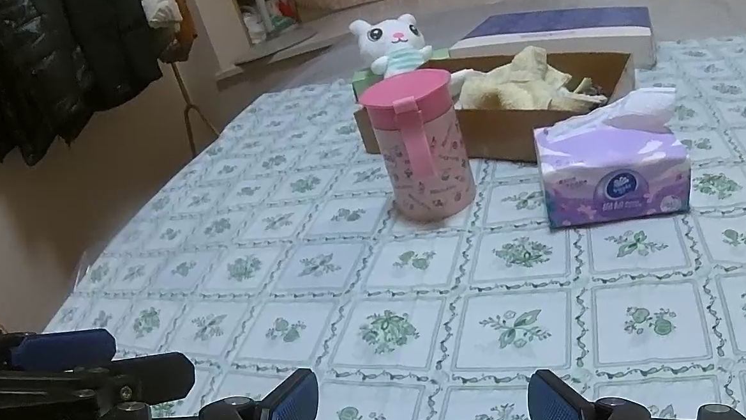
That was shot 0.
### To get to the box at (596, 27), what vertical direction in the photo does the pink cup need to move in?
Up

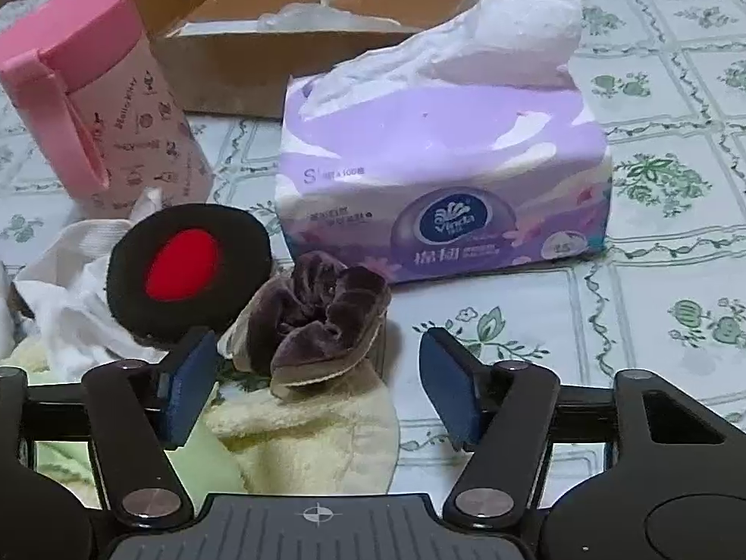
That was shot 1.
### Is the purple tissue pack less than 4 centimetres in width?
No

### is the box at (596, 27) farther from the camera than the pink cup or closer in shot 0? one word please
Farther

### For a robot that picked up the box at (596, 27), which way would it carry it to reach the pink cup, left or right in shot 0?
Left

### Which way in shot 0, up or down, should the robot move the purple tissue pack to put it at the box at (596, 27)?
Up

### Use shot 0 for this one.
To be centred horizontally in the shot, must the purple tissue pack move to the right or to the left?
Left

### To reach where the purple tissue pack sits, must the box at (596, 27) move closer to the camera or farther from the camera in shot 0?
Closer

